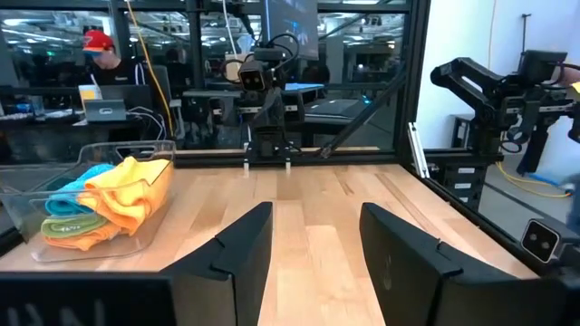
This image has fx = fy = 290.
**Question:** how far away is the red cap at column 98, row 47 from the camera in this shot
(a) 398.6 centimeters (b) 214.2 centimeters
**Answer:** b

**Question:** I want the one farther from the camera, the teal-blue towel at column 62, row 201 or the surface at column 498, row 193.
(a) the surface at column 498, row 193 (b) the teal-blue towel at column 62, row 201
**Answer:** a

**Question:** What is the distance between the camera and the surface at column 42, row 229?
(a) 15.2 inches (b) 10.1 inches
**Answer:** a

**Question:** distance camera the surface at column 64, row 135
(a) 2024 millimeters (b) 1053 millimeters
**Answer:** a

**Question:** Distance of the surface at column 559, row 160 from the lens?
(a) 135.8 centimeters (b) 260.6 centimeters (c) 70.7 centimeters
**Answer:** b

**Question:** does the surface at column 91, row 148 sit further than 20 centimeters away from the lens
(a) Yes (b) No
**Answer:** a

